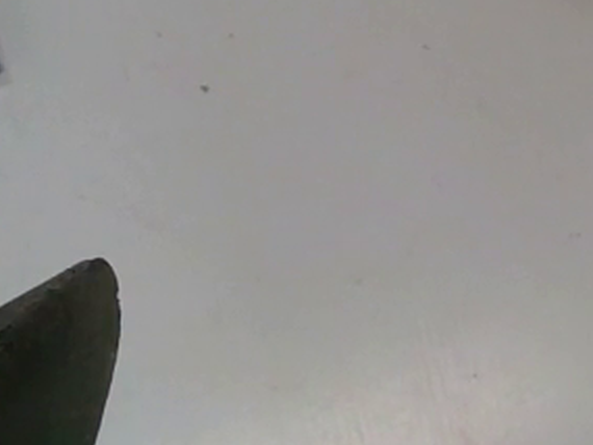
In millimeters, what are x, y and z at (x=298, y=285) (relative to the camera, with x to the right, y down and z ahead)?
(2, 27, 395)

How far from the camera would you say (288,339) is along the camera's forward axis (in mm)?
395

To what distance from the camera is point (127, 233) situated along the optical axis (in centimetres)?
36.9

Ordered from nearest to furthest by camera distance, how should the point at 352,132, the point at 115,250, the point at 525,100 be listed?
the point at 115,250 < the point at 352,132 < the point at 525,100

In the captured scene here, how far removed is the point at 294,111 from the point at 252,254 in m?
0.065

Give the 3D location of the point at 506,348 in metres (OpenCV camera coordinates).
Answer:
(0.103, 0.061, 0.433)

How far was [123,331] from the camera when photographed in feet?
1.218

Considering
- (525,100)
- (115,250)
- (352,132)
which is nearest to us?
(115,250)

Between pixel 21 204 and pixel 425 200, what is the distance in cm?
17.5

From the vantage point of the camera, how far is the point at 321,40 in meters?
0.393

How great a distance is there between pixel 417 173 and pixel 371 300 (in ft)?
0.204

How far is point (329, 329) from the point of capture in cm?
40.1

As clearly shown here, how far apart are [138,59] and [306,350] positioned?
14.3 cm

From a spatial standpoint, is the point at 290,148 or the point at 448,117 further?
the point at 448,117

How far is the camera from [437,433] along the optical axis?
422mm

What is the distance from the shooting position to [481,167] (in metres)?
0.423

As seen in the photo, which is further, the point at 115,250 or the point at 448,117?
the point at 448,117

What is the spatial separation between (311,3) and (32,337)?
0.974ft

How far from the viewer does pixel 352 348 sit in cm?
40.5

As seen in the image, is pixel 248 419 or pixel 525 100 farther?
pixel 525 100

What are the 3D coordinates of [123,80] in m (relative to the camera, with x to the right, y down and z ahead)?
(-0.068, -0.058, 0.366)

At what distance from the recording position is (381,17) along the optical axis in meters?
0.402

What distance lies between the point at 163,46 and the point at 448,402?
0.684 feet
